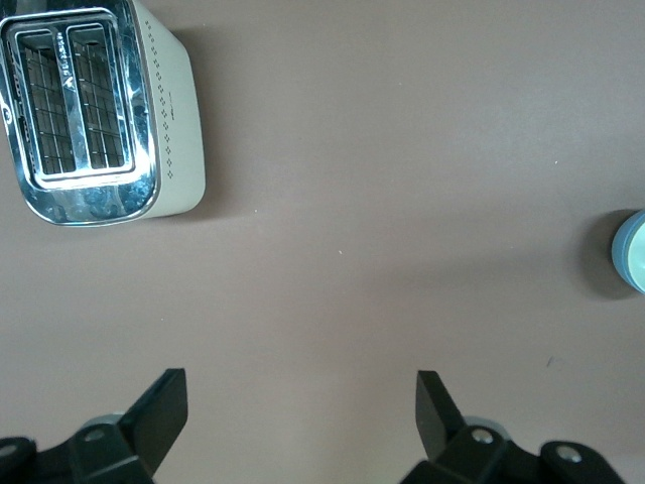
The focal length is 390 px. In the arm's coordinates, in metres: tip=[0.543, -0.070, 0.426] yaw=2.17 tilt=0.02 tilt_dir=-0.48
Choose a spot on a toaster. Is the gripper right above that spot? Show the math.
Toaster: pixel (99, 98)
Where the gripper would land: (325, 259)
Offset right in the picture ≈ -0.238 m
Offset up in the picture ≈ 0.203 m
Picture right, in the arm's axes = (cos(yaw), sin(yaw)) = (cos(2.17), sin(2.17)) = (-0.564, 0.826)
Picture up, in the arm's axes = (-sin(yaw), cos(yaw)) = (-0.826, -0.564)
Move = offset right · picture right + offset up · picture up = -0.238 · (-0.564, 0.826) + 0.203 · (-0.826, -0.564) = (-0.033, -0.311) m
New position = tip + move = (0.543, -0.070) + (-0.033, -0.311) = (0.510, -0.381) m
Length of the move = √((-0.033)² + (-0.311)²) = 0.313 m
Lined up (within 0.02 m)? 0.313 ≥ 0.02, so no
